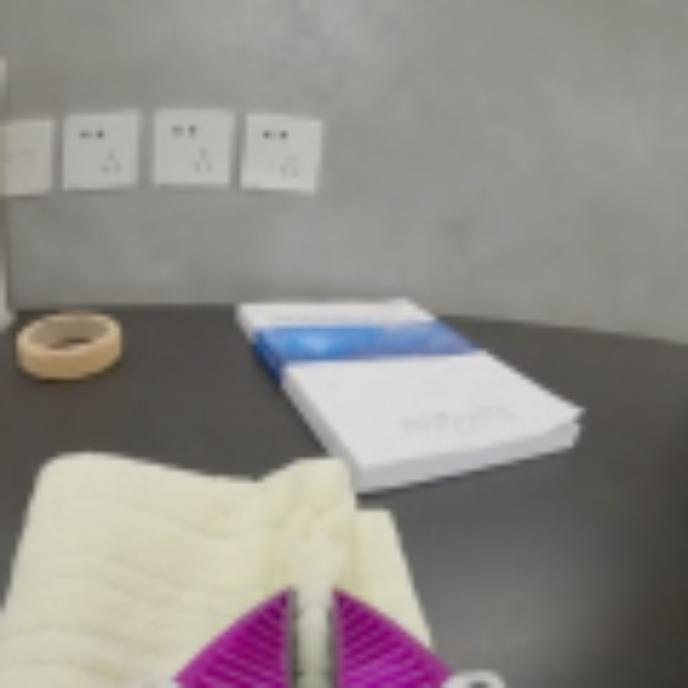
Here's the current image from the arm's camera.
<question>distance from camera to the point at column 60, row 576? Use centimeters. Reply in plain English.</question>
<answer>The point at column 60, row 576 sits about 15.1 cm away.</answer>
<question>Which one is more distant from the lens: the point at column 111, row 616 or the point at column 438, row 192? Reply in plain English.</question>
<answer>The point at column 438, row 192 is the more distant one.</answer>
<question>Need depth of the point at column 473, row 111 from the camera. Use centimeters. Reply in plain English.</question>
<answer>58.4 cm.</answer>
